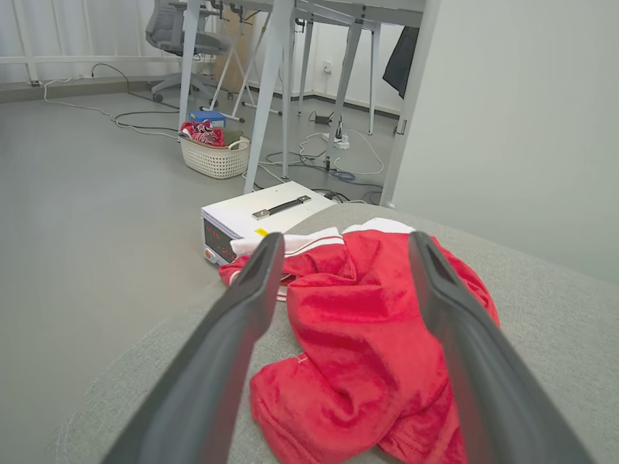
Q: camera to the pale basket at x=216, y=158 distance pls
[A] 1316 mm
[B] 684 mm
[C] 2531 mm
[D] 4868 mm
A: A
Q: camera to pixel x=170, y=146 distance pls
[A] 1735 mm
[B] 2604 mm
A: A
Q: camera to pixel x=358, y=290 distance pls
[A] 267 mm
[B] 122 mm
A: A
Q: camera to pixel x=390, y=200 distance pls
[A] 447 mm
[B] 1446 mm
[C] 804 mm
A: C
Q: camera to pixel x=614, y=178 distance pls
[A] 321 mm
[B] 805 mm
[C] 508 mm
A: C
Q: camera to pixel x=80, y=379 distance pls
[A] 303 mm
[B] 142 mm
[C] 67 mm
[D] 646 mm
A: D
